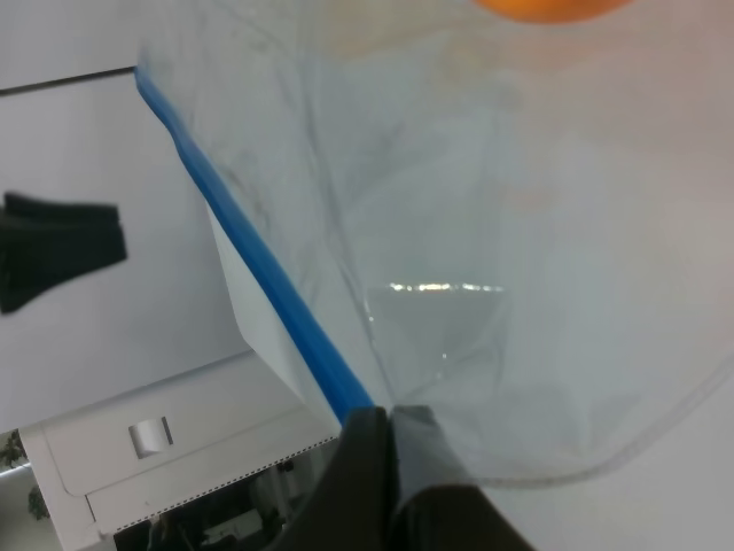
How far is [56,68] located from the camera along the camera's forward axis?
67.0 cm

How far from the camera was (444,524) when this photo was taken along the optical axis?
82 millimetres

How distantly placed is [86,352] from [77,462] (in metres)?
0.36

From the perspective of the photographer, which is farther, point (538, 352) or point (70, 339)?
point (70, 339)

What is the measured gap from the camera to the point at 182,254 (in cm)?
77.1

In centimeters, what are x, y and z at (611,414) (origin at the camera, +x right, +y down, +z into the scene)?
(8.0, 4.4, 22.6)

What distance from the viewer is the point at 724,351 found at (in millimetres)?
178

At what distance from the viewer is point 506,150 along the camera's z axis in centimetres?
24.1

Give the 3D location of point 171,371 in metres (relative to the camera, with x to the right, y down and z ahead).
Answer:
(-0.227, 0.107, 0.817)

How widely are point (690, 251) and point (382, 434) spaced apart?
113 millimetres

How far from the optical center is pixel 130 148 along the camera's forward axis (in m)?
0.71

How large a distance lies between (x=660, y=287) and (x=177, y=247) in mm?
643

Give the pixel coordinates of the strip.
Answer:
(258, 270)

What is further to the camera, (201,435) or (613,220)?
(201,435)

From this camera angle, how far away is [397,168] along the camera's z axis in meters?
0.31

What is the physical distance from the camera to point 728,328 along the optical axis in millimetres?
175

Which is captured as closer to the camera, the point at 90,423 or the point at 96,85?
the point at 96,85

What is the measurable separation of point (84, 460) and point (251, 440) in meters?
0.26
